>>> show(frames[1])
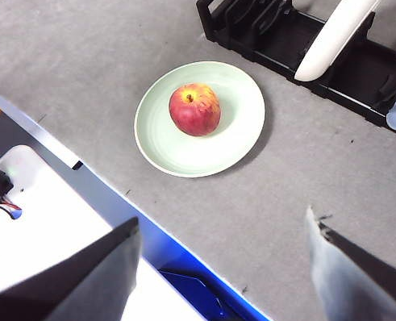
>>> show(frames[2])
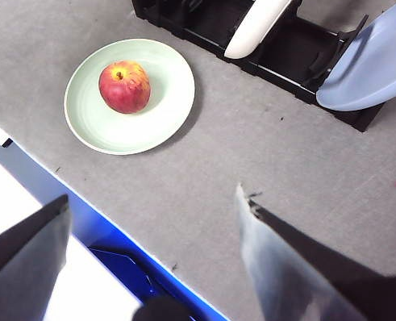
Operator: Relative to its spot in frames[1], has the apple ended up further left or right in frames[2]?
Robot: Left.
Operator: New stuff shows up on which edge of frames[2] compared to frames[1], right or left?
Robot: Right.
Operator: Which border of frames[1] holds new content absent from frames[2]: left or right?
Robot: Left.
